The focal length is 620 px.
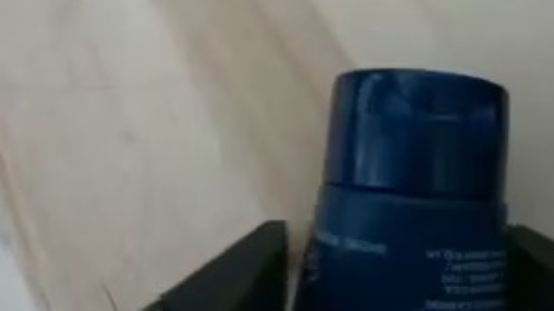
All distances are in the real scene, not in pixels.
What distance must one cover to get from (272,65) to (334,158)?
0.036 m

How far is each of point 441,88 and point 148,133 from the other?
0.061m

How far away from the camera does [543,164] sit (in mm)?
110

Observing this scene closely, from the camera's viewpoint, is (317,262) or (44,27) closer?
(317,262)

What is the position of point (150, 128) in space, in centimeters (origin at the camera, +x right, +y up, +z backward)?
(-2.4, 0.5, -12.4)

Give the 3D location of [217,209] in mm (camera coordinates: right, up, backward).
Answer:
(-11, -10, -118)

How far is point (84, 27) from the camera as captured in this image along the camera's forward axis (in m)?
0.130

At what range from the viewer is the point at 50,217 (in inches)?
4.85

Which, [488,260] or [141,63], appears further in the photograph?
[141,63]

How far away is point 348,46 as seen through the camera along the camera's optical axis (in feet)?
0.395

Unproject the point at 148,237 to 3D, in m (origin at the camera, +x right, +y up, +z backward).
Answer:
(-0.024, -0.016, -0.119)

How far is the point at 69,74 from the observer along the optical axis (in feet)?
0.422

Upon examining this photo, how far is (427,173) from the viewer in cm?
8.5

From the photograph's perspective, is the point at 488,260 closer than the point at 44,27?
Yes

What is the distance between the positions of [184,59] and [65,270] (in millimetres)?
46

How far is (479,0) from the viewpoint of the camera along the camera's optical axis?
0.388 feet

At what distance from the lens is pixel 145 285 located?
11.8cm

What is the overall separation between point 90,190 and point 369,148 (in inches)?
2.39

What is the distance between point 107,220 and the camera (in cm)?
12.1

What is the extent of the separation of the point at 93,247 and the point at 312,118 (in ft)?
0.158
